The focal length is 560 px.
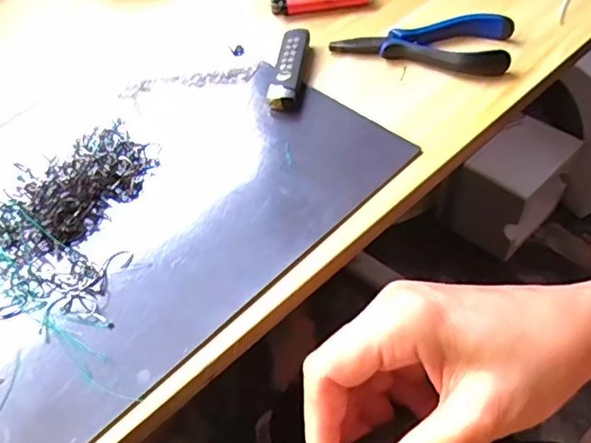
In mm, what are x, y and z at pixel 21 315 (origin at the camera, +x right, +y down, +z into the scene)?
(-141, 49, 288)

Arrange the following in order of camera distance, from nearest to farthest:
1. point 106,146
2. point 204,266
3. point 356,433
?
1. point 356,433
2. point 204,266
3. point 106,146

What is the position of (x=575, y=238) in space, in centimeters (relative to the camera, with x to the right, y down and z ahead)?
(63.7, 3.8, 127.1)

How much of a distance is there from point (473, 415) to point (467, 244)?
3.576ft

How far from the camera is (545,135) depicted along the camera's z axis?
45.91 inches

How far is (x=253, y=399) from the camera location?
1083mm

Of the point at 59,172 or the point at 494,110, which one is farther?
the point at 494,110

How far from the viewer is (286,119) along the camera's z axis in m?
0.361

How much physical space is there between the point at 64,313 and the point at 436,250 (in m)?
1.039

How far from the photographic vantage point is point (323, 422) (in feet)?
0.779

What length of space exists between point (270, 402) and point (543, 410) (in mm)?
921

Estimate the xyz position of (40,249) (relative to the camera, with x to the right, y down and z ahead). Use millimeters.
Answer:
(-142, 16, 310)

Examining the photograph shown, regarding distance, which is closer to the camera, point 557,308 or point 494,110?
point 557,308

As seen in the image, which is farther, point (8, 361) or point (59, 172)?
point (59, 172)

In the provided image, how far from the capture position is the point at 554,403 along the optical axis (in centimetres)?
22.7

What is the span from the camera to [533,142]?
1.146 meters

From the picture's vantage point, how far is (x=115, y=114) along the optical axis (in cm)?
38.0

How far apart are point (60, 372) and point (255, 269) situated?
0.106 meters

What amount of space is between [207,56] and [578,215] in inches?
47.58

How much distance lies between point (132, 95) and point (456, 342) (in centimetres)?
28.2

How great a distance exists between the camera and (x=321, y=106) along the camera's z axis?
36.9 cm

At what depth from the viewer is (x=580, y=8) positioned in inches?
16.79

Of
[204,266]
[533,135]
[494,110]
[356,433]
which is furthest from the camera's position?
[533,135]
